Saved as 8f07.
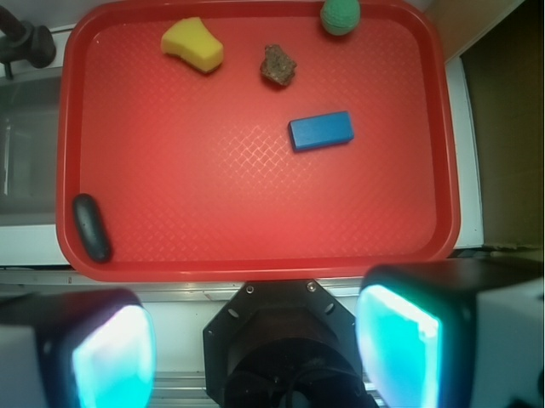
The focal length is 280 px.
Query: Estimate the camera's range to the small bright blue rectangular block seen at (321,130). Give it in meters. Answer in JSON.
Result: {"answer_m": 0.282}
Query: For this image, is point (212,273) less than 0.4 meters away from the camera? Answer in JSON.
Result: {"answer": true}
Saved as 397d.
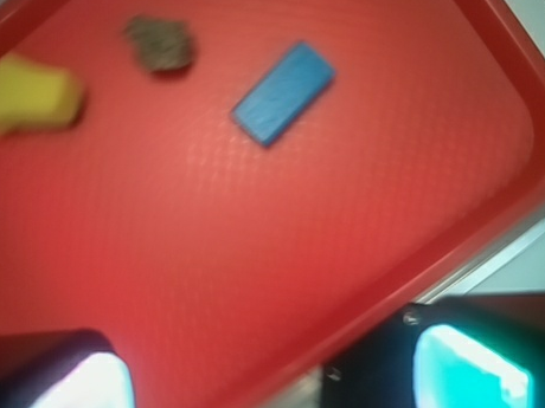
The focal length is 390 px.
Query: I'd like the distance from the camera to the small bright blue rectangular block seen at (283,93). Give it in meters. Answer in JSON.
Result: {"answer_m": 0.234}
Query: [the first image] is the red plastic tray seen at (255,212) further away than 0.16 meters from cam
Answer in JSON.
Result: {"answer": true}
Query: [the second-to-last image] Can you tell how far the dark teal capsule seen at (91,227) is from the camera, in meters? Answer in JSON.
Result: {"answer_m": 0.268}
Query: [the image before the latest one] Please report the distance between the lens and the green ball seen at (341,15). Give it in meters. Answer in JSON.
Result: {"answer_m": 0.273}
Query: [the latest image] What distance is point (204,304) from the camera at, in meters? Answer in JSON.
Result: {"answer_m": 0.252}
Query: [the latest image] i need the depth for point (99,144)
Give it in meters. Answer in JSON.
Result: {"answer_m": 0.252}
